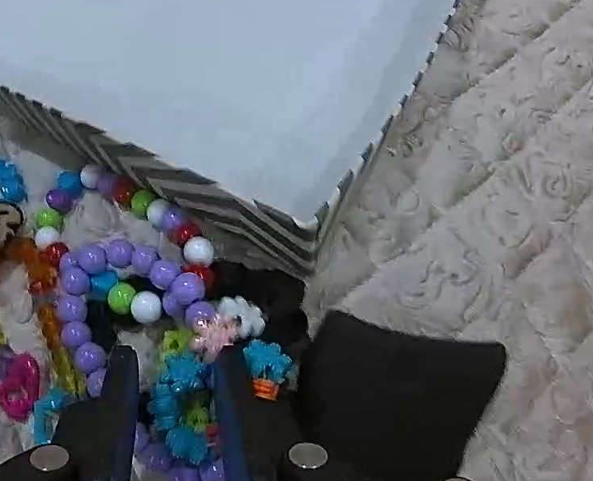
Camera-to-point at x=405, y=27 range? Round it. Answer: 0.21m
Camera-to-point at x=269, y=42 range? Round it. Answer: 0.21m
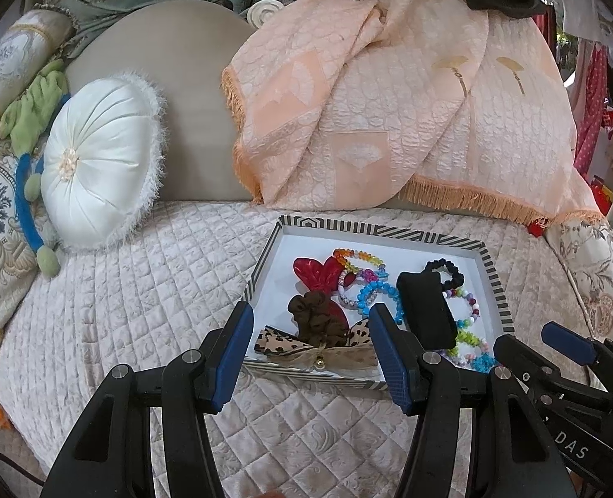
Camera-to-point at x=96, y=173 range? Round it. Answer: 0.33m
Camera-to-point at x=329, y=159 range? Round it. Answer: 0.42m
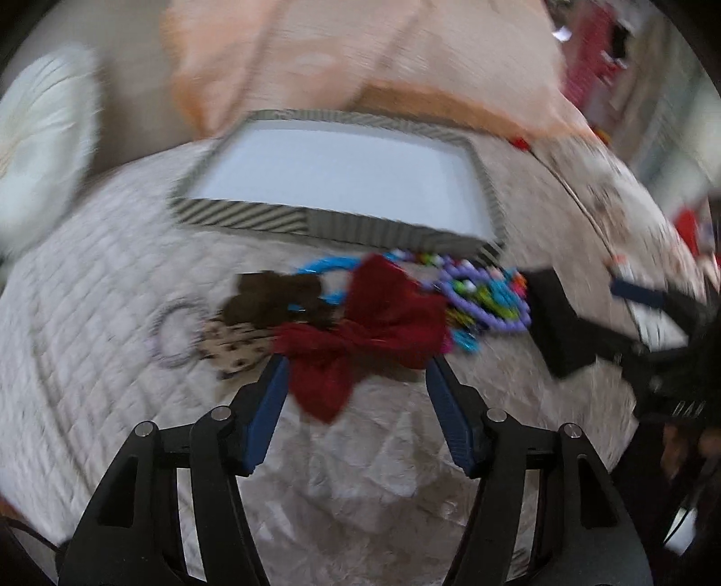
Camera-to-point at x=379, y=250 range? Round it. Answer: 0.24m
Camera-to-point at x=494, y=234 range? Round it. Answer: 0.25m
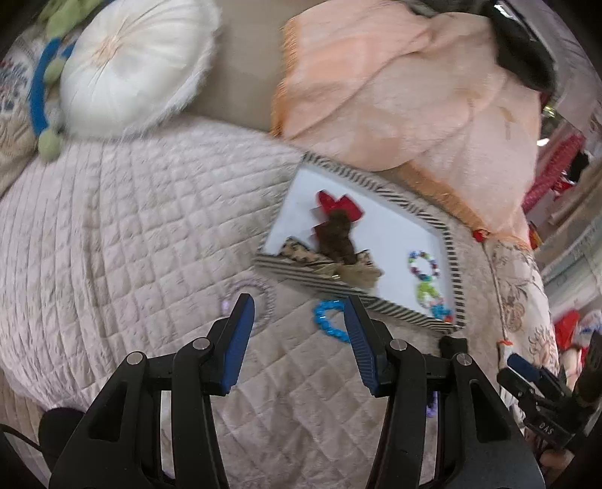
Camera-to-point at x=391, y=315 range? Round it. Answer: 0.28m
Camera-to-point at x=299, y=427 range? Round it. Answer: 0.18m
